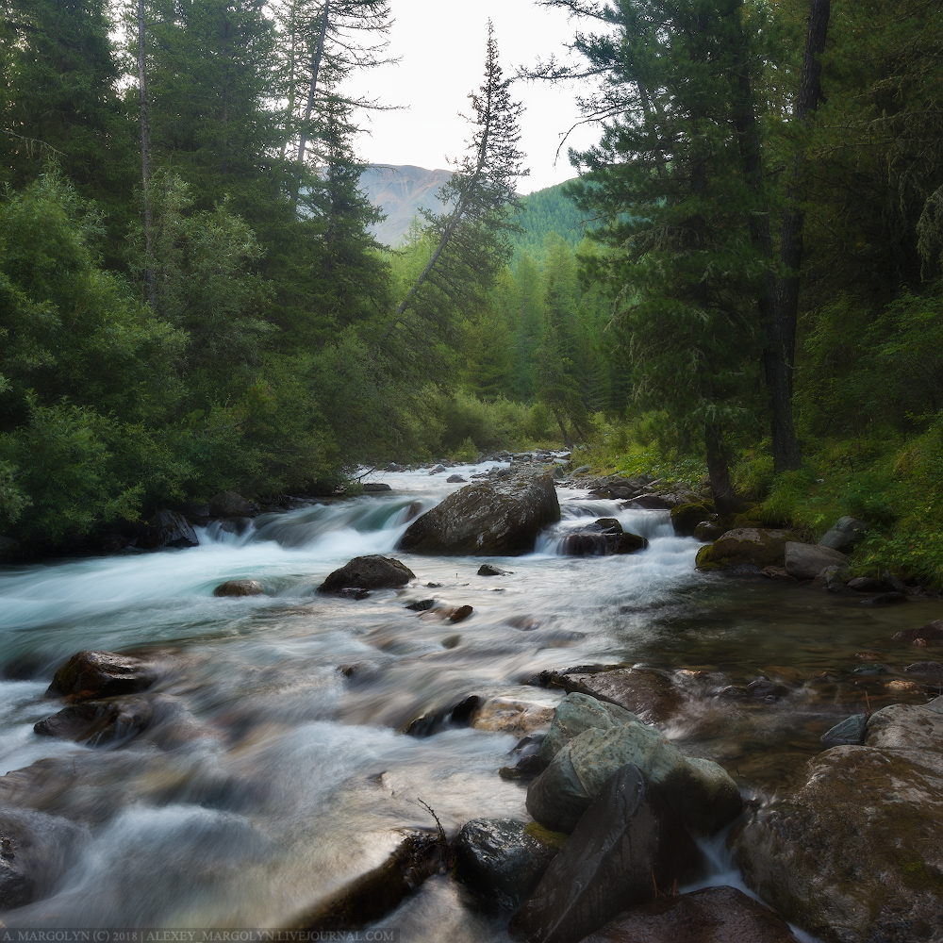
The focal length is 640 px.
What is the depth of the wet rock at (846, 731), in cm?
458.6
